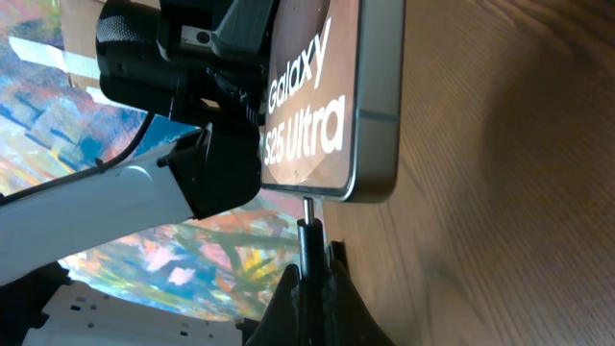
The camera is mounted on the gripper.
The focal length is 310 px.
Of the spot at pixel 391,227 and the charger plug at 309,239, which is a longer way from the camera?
spot at pixel 391,227
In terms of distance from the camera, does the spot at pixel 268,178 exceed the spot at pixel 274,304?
Yes
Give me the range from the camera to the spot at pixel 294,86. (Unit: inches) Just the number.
3.4
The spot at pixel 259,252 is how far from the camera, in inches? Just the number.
45.8
